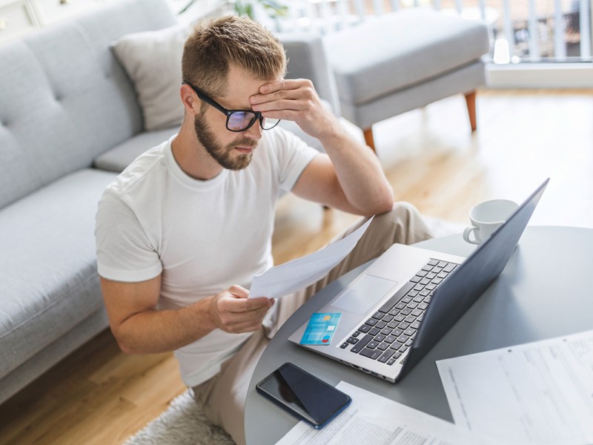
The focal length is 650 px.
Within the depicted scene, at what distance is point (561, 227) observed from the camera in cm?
119

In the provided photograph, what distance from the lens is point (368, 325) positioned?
1.04 meters

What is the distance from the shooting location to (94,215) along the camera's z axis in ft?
6.59

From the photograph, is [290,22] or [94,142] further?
[290,22]

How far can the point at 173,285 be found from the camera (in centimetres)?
139

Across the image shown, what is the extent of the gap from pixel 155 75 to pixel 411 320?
1789 millimetres

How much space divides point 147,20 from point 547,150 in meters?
1.75

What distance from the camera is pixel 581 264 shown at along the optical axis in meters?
1.07

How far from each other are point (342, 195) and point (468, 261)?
0.71 metres

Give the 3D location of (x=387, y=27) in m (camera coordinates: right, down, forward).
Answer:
(0.43, -0.91, 3.03)

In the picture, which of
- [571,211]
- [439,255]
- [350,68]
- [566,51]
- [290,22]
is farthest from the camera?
[290,22]

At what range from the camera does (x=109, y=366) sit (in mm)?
2010

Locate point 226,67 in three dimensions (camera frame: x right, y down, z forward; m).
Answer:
(-0.13, -0.29, 1.22)

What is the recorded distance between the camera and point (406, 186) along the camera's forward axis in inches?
106

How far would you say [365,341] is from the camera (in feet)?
3.28

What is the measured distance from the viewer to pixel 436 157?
288 cm

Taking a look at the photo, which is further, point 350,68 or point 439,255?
point 350,68

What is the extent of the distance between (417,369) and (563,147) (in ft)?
6.59

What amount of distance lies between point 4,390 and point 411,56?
1.97 meters

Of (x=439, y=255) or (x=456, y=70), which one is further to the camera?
(x=456, y=70)

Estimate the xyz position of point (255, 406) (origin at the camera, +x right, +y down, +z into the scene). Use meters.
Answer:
(-0.06, 0.27, 0.94)

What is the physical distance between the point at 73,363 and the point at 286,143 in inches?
42.9

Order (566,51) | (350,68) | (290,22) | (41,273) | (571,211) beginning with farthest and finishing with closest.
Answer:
(290,22) > (566,51) > (350,68) > (571,211) > (41,273)
